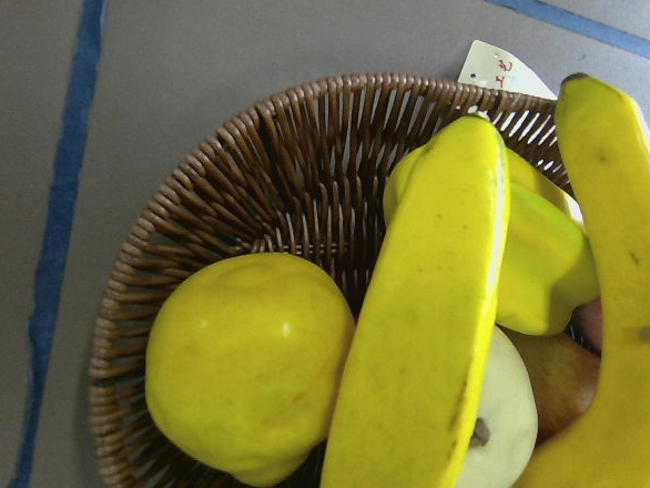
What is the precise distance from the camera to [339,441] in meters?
0.146

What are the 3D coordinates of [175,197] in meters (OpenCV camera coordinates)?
(-0.051, -0.016, 0.176)

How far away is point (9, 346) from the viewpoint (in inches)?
7.87

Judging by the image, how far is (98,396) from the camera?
170mm

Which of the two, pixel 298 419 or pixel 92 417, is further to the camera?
pixel 92 417

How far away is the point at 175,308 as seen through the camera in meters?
0.160

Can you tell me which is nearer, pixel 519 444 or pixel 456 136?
pixel 456 136

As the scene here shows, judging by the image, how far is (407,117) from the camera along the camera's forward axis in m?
0.209

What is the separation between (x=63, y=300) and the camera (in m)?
0.205

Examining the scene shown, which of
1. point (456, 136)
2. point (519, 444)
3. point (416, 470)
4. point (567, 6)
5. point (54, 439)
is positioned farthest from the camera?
point (567, 6)

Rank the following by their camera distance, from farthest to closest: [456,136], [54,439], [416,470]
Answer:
[54,439] > [456,136] > [416,470]

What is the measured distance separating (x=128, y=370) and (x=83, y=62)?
122 millimetres

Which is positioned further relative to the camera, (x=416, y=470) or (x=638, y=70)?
(x=638, y=70)

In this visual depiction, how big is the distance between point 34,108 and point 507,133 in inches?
7.67

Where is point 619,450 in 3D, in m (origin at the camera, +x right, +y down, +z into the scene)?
(0.102, 0.072, 0.176)

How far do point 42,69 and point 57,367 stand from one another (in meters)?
0.117

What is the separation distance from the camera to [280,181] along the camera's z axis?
21.0 centimetres

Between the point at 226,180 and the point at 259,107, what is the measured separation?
0.030m

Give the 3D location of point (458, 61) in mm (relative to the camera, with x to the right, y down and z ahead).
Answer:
(67, -92, 255)

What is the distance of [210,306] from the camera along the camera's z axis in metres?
0.155

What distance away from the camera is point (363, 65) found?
0.239 metres

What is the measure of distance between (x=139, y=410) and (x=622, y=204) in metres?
0.187

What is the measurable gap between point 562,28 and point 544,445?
21.4 centimetres
